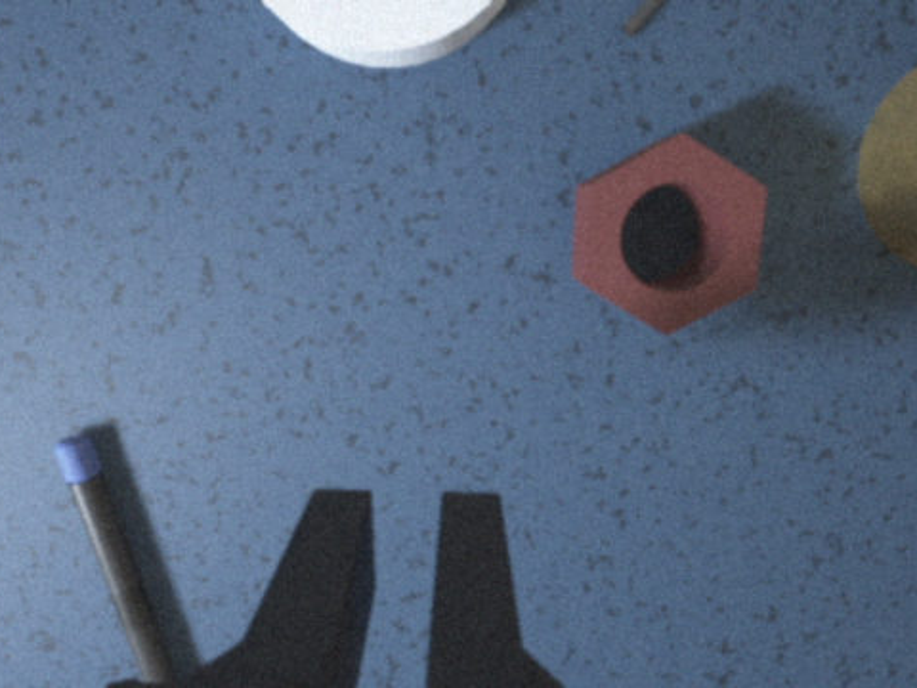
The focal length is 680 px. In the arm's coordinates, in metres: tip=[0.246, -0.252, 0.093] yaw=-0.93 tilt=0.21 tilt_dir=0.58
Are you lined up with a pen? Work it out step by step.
Pen: at (115, 559)
Going straight down, the gripper lands at: (429, 416)
Error right in the picture ≈ -0.081 m
Error up in the picture ≈ -0.039 m
Picture right, in the arm's axes = (cos(yaw), sin(yaw)) = (cos(-0.93), sin(-0.93)) = (0.598, -0.802)
Picture up, in the arm's axes = (-sin(yaw), cos(yaw)) = (0.802, 0.598)
Move = error right × picture right + error up × picture up = -0.081 × (0.598, -0.802) + (-0.039) × (0.802, 0.598) = (-0.080, 0.042) m
New position = tip + move = (0.246, -0.252) + (-0.080, 0.042) = (0.166, -0.210) m
Length of the move = √((-0.080)² + 0.042²) = 0.090 m
Lined up (within 0.02 m)? 0.090 ≥ 0.02, so no
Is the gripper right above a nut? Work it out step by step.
Nut: at (717, 239)
Going straight down, the gripper lands at: (429, 416)
Error right in the picture ≈ 0.066 m
Error up in the picture ≈ 0.048 m
Picture right, in the arm's axes = (cos(yaw), sin(yaw)) = (cos(-0.93), sin(-0.93)) = (0.598, -0.802)
Picture up, in the arm's axes = (-sin(yaw), cos(yaw)) = (0.802, 0.598)
Move = error right × picture right + error up × picture up = 0.066 × (0.598, -0.802) + 0.048 × (0.802, 0.598) = (0.078, -0.024) m
New position = tip + move = (0.246, -0.252) + (0.078, -0.024) = (0.324, -0.276) m
Length of the move = √(0.078² + (-0.024)²) = 0.082 m
Lined up (within 0.02 m)? 0.082 ≥ 0.02, so no
